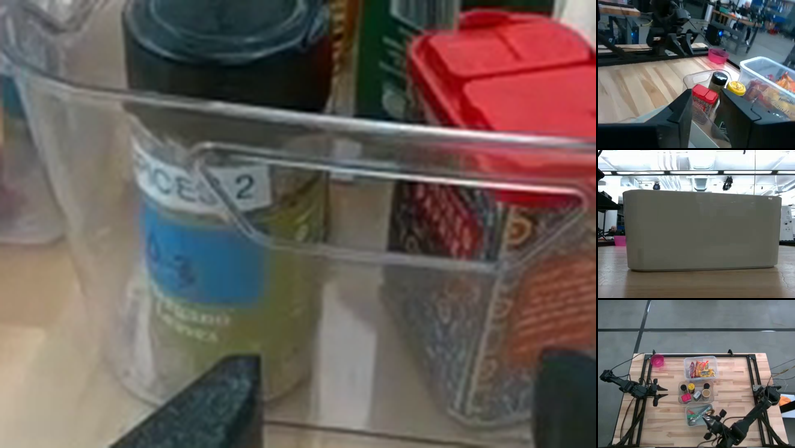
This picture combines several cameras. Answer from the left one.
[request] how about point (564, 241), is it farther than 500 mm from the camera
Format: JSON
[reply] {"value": false}
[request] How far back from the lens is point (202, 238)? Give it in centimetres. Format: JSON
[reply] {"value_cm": 20.6}
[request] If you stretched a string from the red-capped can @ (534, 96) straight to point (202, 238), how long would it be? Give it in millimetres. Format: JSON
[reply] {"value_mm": 81}
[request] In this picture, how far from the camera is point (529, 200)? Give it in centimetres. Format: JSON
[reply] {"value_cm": 19.3}
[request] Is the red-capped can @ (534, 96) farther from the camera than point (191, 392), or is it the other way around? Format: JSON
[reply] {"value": "red-capped can @ (534, 96)"}
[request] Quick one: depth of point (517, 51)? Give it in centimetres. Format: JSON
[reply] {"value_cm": 22.8}
